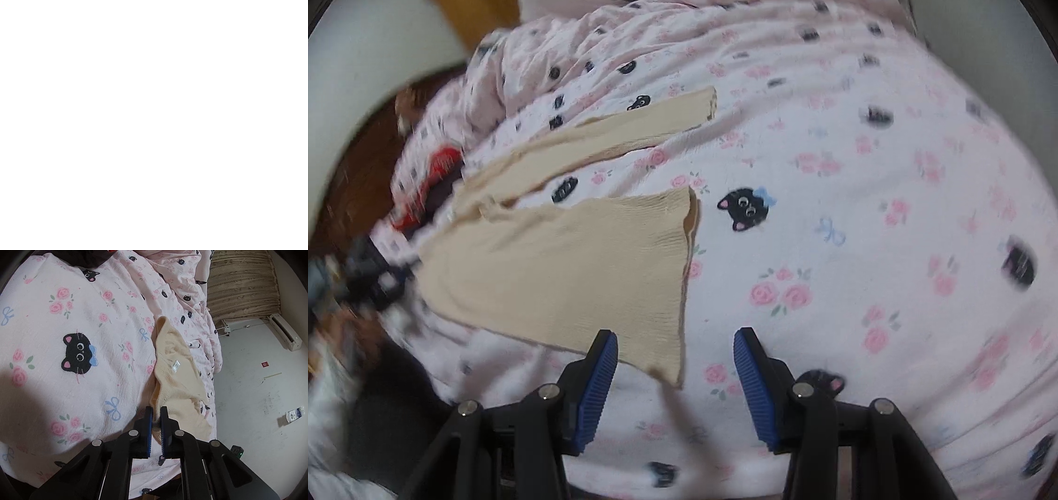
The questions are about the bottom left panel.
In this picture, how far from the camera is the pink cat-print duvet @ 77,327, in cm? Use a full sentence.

The camera is separated from the pink cat-print duvet @ 77,327 by 7.2 cm.

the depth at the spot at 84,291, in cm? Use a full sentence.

Measured from the camera, the spot at 84,291 is 7.6 cm away.

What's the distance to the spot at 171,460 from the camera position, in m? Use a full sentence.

The camera sees the spot at 171,460 at a depth of 0.167 m.

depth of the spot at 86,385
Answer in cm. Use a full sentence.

From where the picture was taken, the spot at 86,385 is about 7.5 cm away.

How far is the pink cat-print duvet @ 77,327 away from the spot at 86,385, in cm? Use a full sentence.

The spot at 86,385 lies at a distance from the pink cat-print duvet @ 77,327 of about 4.7 cm.

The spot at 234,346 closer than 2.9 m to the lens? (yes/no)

yes

